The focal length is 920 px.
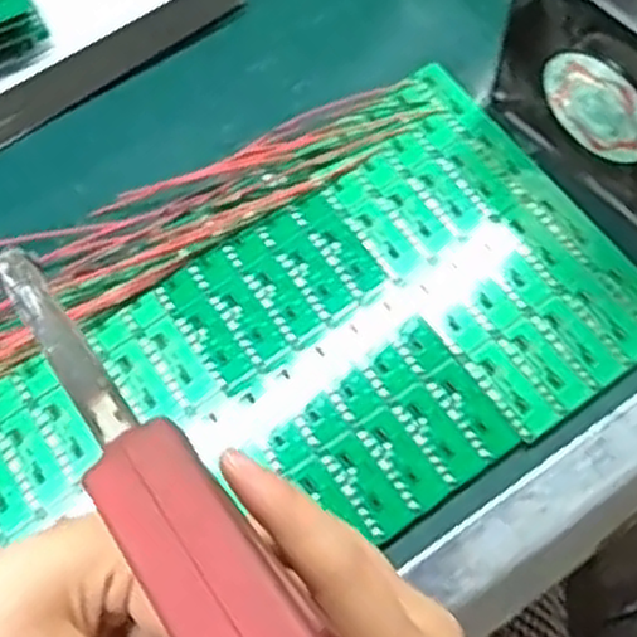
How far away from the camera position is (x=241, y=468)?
0.240 m

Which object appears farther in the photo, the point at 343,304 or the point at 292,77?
the point at 292,77

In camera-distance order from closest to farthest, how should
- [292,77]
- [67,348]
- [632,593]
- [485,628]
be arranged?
[67,348] → [485,628] → [292,77] → [632,593]

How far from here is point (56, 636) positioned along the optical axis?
285 mm

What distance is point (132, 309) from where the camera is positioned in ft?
1.506

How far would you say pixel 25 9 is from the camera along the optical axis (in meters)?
0.448

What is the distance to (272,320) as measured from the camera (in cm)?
45.8

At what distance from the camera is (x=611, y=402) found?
436 millimetres

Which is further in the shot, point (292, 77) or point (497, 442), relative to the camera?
point (292, 77)

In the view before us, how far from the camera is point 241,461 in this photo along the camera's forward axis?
0.240 meters

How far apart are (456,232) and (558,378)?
0.286 ft

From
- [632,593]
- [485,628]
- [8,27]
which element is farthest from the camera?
[632,593]

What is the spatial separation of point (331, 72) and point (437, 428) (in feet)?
0.684

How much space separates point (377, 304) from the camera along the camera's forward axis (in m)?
0.458

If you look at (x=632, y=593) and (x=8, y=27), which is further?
(x=632, y=593)

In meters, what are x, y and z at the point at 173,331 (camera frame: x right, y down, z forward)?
(-0.072, 0.006, 0.456)

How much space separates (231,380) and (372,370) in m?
0.067

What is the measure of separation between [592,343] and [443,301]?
0.235 ft

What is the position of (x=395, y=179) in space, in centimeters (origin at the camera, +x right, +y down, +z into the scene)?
(4.0, -7.3, 48.2)

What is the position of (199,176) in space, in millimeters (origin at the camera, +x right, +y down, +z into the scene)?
(-63, -75, 483)

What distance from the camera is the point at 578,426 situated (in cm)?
43.3

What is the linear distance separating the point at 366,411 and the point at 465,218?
0.372ft

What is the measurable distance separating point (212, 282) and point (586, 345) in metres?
0.183
